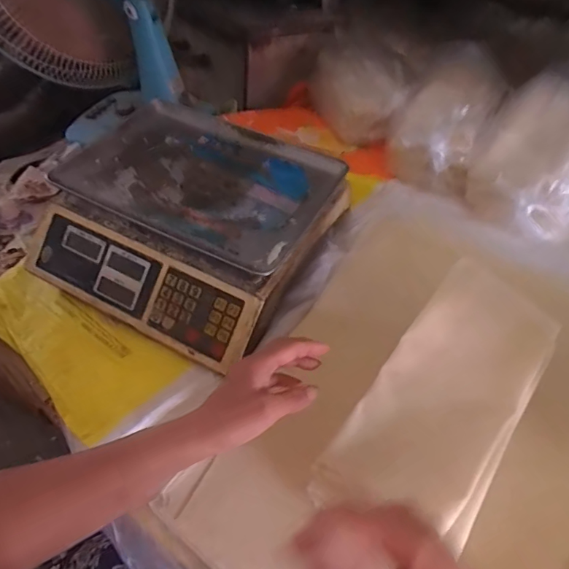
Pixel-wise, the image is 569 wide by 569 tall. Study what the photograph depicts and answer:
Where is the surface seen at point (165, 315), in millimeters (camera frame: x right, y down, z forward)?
(-140, 37, 556)

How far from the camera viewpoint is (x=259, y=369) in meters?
0.39

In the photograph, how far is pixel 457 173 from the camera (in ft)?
2.32

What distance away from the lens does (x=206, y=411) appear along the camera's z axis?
381 mm

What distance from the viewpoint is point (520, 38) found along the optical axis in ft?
3.46

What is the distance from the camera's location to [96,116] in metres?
0.93

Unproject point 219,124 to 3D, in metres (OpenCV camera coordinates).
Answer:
(-0.094, -0.233, 0.685)

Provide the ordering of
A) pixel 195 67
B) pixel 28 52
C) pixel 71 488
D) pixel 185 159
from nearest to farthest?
pixel 71 488 → pixel 185 159 → pixel 28 52 → pixel 195 67

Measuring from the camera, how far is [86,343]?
0.57 meters

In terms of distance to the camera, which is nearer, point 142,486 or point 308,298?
point 142,486

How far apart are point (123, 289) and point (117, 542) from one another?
27.3cm

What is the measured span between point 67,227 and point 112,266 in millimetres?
84

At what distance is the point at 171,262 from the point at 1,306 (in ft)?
0.90

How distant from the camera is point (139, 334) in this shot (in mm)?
568

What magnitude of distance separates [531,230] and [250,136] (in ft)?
1.35

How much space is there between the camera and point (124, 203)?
0.58 meters

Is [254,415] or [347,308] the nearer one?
[254,415]

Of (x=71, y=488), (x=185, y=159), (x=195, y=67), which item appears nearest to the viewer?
(x=71, y=488)

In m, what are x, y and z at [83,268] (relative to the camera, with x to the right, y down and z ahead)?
(-0.254, -0.021, 0.595)

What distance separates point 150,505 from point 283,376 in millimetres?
177

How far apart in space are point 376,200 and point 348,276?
0.503 feet

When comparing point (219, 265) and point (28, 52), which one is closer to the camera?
point (219, 265)

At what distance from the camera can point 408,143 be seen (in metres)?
0.68
